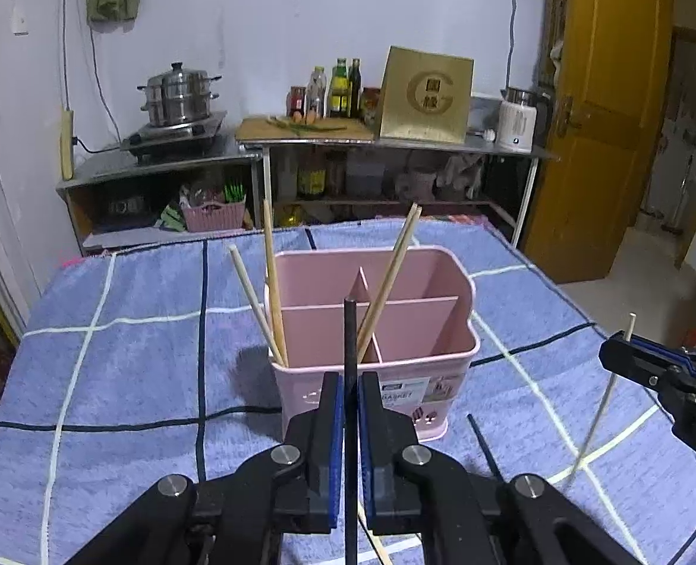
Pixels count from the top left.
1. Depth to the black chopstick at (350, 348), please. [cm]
13 centimeters.
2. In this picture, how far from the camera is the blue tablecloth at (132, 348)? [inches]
14 inches.
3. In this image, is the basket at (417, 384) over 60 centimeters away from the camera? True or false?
False.
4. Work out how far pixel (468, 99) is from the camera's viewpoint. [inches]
42 inches.
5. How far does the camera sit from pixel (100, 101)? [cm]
111 centimeters.
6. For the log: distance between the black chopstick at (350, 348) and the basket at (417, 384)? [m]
0.14 meters.
